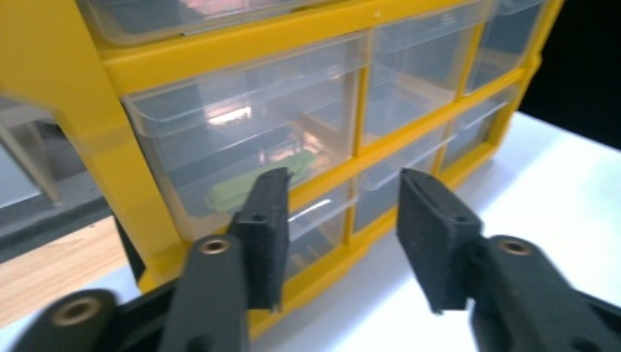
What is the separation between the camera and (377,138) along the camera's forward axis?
0.226 m

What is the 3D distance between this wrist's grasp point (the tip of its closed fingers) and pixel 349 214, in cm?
14.1

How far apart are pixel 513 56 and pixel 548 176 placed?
0.166 meters

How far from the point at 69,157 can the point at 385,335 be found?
1668 mm

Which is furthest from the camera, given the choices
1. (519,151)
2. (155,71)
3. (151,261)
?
(519,151)

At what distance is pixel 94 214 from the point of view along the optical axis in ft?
3.879

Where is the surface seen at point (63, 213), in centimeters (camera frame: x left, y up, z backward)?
(92.7, -13.9, -118.0)

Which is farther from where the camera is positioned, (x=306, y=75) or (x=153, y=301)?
(x=306, y=75)

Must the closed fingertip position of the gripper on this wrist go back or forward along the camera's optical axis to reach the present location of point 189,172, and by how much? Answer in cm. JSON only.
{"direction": "forward", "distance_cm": 2.1}

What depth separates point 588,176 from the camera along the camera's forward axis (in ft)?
1.239

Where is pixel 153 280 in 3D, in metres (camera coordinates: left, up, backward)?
(0.073, -0.048, -0.145)

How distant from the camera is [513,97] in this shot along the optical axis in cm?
33.8

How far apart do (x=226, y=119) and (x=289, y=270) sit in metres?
0.148

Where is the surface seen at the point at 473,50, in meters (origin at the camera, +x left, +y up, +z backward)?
(-0.125, 0.097, -0.243)

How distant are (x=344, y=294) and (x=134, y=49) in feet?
0.767

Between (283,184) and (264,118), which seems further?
(264,118)

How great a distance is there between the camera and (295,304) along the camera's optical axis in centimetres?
24.6

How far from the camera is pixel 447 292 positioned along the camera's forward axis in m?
0.077

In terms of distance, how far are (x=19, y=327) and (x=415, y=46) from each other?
1.174 feet

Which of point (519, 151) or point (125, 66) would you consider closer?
point (125, 66)

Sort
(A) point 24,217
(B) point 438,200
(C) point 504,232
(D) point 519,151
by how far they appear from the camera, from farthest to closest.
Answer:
(A) point 24,217
(D) point 519,151
(C) point 504,232
(B) point 438,200

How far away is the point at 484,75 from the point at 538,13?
8.0cm

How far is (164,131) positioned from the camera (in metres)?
0.110

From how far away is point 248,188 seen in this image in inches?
6.43

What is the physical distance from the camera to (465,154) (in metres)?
0.371

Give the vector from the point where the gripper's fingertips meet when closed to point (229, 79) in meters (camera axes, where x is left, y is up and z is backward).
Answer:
(0.041, 0.045, -0.009)

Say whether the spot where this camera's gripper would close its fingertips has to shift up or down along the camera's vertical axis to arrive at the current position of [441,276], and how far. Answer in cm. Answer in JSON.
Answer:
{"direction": "down", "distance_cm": 1.7}
